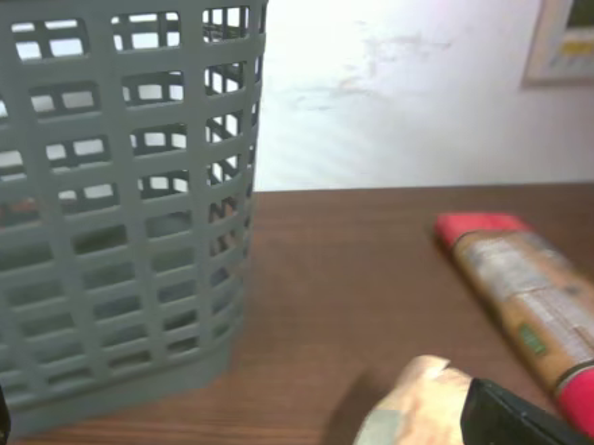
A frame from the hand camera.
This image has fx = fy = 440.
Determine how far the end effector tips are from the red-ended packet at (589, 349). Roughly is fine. 30 cm
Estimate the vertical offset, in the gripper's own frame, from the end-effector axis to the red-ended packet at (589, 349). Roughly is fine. down by 11 cm
